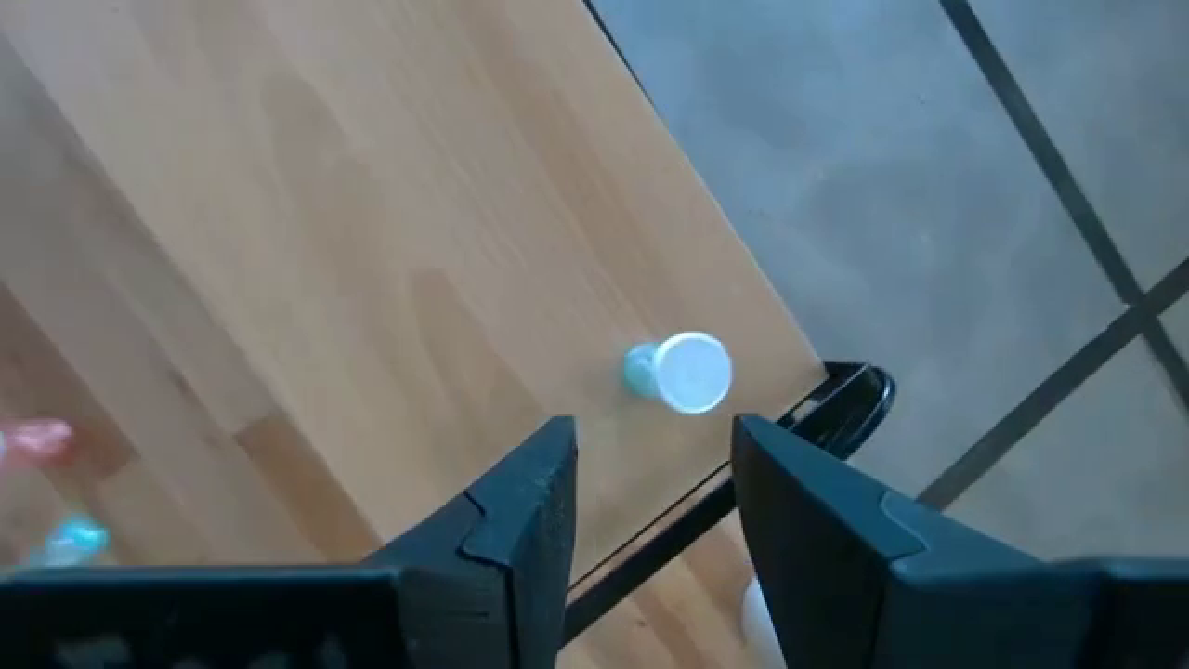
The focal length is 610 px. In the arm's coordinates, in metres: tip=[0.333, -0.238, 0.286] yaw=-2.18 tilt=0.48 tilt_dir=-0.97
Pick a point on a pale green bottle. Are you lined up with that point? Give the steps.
Pale green bottle: pixel (679, 372)
Spot straight below the gripper: (570, 413)
Offset right in the picture ~ 0.028 m
Offset up in the picture ~ 0.014 m
Picture right, in the arm's axes = (cos(yaw), sin(yaw)) = (cos(-2.18), sin(-2.18)) = (-0.572, -0.820)
Picture up, in the arm's axes = (-sin(yaw), cos(yaw)) = (0.820, -0.572)
Move = offset right * picture right + offset up * picture up = 0.028 * (-0.572, -0.820) + 0.014 * (0.820, -0.572) = (-0.005, -0.031) m
New position = tip + move = (0.333, -0.238) + (-0.005, -0.031) = (0.328, -0.269) m
Distance to move = sqrt((-0.005)**2 + (-0.031)**2) = 0.031 m
Lined up (within 0.02 m)? 0.031 >= 0.02, so no
